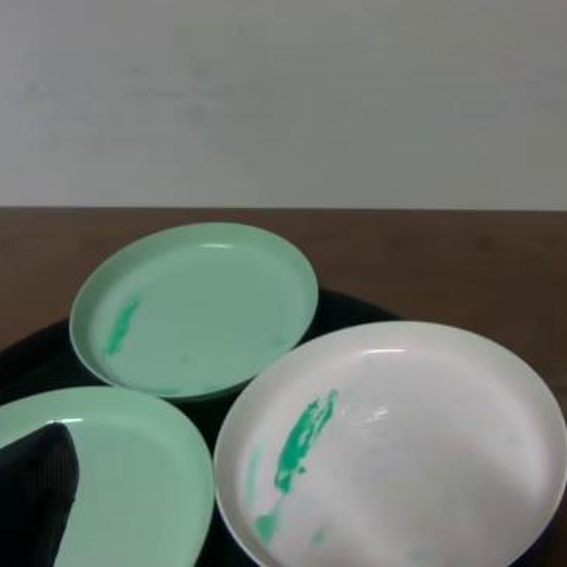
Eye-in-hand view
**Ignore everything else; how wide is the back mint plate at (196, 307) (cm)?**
~18.1cm.

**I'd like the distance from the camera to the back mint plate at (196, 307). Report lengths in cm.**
~40.4cm.

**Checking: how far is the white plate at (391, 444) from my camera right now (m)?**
~0.290m.

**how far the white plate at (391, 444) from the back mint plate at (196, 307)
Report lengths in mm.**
~193mm.

